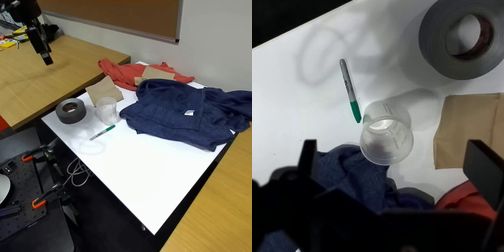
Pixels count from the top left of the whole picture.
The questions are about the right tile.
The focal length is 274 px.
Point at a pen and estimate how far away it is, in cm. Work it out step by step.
Pixel: (349, 84)
Edges: (341, 58), (359, 122)
Span in pixels = √((359 - 341)² + (122 - 58)²) = 66 px
Actual span ≈ 14.0 cm
Depth = focal length × actual span / span in pixels = 274 × 14.0 / 66 = 58.1 cm
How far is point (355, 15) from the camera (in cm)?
49.4
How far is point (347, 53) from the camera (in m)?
0.524
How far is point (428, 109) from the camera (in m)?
0.575
